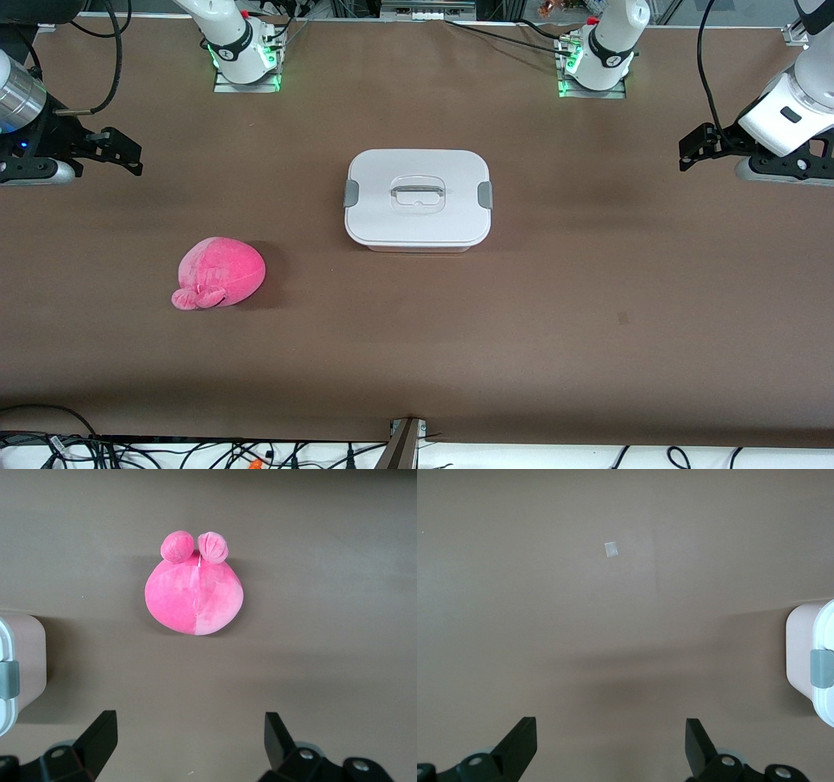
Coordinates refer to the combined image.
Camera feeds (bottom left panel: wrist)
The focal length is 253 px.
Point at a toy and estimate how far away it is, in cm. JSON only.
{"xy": [195, 593], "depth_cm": 43.0}
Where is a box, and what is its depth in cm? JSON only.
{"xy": [20, 664], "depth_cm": 45.7}
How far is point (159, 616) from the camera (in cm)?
47.1
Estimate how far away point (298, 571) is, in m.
0.566
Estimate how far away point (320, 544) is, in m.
0.558
